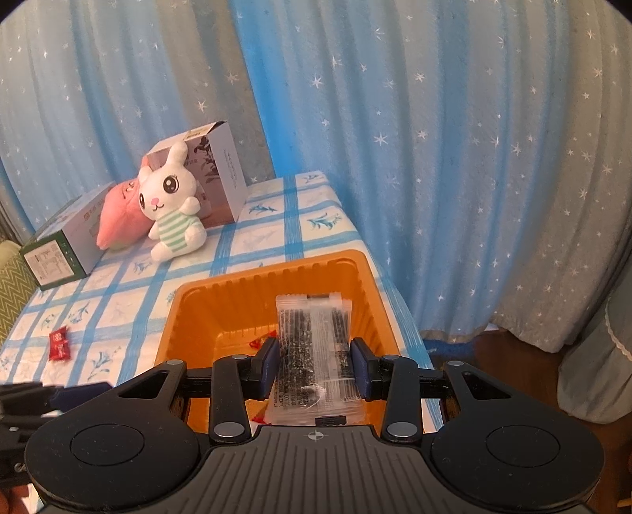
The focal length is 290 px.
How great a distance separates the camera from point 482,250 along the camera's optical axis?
0.788 metres

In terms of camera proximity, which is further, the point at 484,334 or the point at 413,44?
the point at 484,334

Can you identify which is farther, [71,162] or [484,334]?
[484,334]

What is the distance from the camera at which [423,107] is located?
52.6 centimetres

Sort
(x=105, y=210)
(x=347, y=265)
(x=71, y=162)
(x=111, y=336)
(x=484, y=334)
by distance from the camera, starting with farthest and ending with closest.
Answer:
(x=484, y=334)
(x=71, y=162)
(x=105, y=210)
(x=111, y=336)
(x=347, y=265)

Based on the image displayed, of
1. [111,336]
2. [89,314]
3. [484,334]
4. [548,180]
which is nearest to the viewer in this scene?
[111,336]

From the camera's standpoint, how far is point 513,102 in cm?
50.5

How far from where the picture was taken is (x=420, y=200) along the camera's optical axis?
0.676m

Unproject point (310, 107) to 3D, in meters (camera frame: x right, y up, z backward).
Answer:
(-0.010, 0.390, -0.617)

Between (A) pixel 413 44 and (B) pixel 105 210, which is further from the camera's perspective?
(B) pixel 105 210

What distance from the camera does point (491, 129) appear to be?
567 millimetres

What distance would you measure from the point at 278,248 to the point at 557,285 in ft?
3.229

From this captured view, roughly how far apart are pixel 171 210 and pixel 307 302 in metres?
0.387

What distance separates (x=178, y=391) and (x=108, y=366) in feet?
1.209

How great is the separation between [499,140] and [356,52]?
0.404 metres

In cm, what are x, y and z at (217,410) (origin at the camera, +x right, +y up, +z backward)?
(-2.4, -3.3, -6.4)

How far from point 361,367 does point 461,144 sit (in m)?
0.691

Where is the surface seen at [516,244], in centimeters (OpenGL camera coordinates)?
(62.3, 9.0, -75.7)

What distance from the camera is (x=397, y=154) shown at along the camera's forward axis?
2.081 ft

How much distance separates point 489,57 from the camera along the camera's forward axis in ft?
1.474

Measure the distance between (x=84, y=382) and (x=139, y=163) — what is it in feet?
2.212

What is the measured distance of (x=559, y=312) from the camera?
2.701 ft

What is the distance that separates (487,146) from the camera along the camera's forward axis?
0.599 metres
